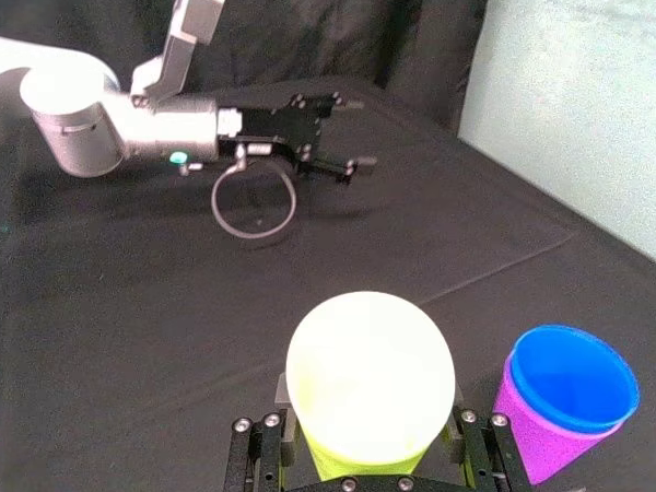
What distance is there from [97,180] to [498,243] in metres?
0.483

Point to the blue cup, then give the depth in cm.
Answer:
(574, 374), 26.0 cm

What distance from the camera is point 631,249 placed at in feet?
1.505

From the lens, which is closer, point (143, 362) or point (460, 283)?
point (143, 362)

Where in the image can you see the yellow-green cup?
(370, 386)

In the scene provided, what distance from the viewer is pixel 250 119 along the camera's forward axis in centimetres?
41.0

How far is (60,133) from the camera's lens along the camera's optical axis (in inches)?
14.09

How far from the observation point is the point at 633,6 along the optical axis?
639 millimetres

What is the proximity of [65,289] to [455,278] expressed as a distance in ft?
1.198

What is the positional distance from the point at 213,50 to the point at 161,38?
0.280ft

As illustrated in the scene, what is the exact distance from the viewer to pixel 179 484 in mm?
266

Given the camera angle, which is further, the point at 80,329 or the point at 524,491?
the point at 80,329

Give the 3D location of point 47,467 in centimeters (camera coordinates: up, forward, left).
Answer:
(-14.1, 27.2, 17.8)

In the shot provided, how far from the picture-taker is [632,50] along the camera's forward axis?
0.655 meters

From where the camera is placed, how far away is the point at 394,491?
0.382 feet

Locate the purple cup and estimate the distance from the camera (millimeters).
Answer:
[542, 436], 221 millimeters

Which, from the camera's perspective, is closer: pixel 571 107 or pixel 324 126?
pixel 324 126

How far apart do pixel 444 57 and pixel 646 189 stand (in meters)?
0.433

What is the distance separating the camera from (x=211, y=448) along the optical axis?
0.284m

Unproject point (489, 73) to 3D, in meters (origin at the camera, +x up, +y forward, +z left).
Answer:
(0.372, 0.926, -0.349)
